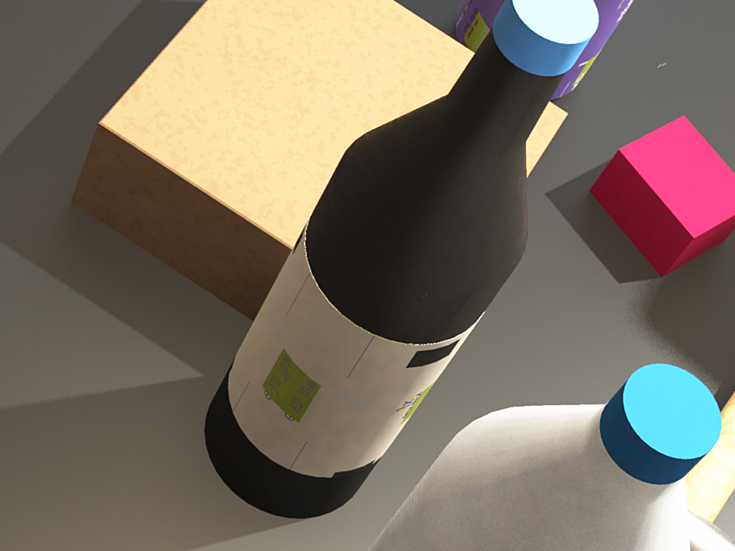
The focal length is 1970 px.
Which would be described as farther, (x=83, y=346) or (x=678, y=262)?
(x=678, y=262)

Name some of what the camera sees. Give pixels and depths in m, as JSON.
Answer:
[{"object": "block", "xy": [669, 195], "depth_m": 0.972}]

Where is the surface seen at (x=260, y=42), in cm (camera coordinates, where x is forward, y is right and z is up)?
(90.5, -4.9, 10.7)

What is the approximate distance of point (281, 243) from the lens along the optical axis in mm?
848

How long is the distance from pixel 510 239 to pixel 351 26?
254 millimetres

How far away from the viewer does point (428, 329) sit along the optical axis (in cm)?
72.3

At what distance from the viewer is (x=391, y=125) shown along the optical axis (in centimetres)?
70.5

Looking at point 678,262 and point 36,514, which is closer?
point 36,514

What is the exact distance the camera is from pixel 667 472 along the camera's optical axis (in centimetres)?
54.4

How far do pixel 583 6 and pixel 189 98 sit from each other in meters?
0.281

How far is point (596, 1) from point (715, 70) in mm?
152

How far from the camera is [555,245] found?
0.980m

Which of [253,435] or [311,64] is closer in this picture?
[253,435]

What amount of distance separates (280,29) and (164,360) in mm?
165

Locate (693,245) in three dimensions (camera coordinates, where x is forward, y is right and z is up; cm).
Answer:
(97.6, 16.2, 1.5)

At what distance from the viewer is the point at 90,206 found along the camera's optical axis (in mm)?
894

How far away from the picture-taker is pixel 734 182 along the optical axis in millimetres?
992

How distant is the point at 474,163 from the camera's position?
2.210 feet
